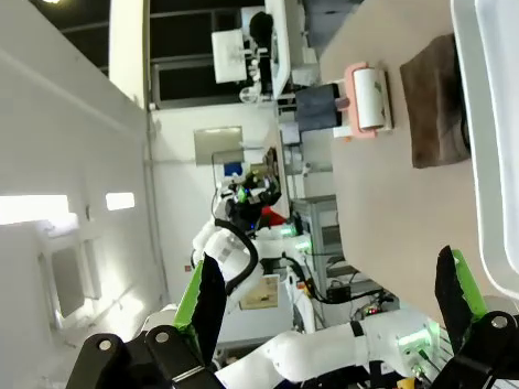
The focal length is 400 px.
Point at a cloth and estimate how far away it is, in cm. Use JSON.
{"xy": [431, 80], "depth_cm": 52.9}
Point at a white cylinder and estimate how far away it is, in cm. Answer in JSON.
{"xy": [368, 84], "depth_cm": 69.6}
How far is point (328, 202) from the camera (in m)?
2.470
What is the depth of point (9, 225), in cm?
194.8
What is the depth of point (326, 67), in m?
1.138
